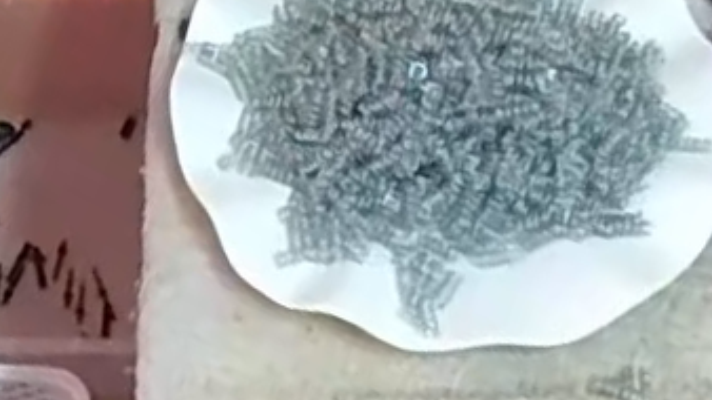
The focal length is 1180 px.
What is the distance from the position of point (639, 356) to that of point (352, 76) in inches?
5.02

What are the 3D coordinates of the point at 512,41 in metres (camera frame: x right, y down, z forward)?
(0.050, -0.051, 0.383)

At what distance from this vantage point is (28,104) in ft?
3.19

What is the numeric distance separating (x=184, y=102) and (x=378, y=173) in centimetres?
7.0

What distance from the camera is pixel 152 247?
0.40 m

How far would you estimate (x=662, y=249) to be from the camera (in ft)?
1.26

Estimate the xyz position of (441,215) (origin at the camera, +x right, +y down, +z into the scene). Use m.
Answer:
(0.028, 0.005, 0.390)

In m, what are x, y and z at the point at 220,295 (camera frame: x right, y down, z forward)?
(-0.044, 0.031, 0.383)

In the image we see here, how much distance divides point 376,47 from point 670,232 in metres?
0.11

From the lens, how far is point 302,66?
40.6 centimetres

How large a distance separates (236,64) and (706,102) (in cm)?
16.1

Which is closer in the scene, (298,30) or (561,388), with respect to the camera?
(561,388)

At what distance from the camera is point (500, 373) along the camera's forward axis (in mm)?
378

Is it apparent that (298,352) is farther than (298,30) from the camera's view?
No

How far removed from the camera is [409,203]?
388 mm

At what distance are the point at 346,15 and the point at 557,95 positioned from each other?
0.257ft

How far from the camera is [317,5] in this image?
16.64 inches

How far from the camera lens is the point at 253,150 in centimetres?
39.6

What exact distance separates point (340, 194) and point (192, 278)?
0.06 m

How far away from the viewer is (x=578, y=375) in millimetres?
379

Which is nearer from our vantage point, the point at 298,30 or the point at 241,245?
the point at 241,245
